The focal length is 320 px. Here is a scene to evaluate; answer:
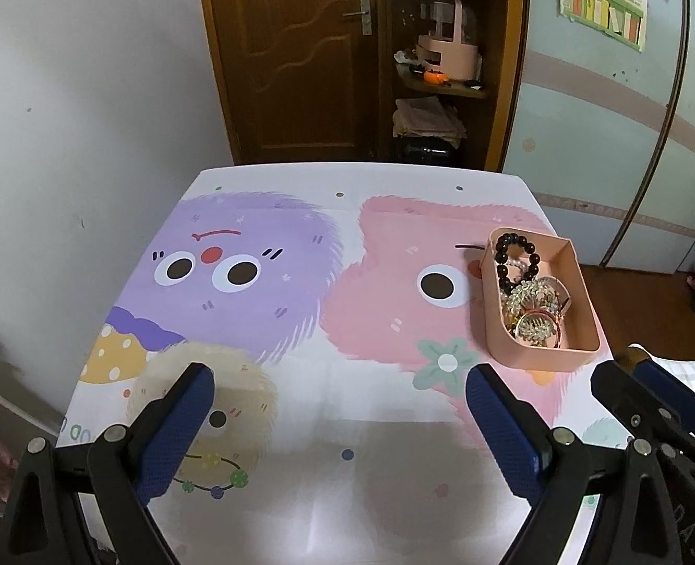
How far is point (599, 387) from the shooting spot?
107mm

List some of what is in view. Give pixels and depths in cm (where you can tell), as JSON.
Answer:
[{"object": "black bead bracelet", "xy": [516, 256]}, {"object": "table", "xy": [338, 473], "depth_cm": 24.5}, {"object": "pink tray", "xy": [583, 290], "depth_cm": 31.4}, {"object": "brown door", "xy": [302, 45], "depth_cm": 125.9}]

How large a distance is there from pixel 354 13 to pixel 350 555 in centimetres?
174.5

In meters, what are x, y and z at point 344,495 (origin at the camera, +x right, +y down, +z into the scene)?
(-0.001, 0.182, 0.231)

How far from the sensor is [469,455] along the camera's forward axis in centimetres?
24.9

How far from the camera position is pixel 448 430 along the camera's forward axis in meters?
0.27

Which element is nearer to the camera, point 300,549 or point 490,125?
point 300,549

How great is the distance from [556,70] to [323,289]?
1.03 meters

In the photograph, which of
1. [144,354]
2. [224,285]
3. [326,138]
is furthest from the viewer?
[326,138]

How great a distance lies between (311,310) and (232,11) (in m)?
1.66

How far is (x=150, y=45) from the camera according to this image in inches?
32.09

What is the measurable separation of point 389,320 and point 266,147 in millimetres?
1685

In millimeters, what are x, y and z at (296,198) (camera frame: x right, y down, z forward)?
(-84, -140, 518)

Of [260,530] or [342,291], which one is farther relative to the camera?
[342,291]

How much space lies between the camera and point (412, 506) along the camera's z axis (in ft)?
0.73

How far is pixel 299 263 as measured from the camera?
16.36 inches

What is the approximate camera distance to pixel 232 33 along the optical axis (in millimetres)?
1198

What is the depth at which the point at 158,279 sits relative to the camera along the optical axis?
402 mm
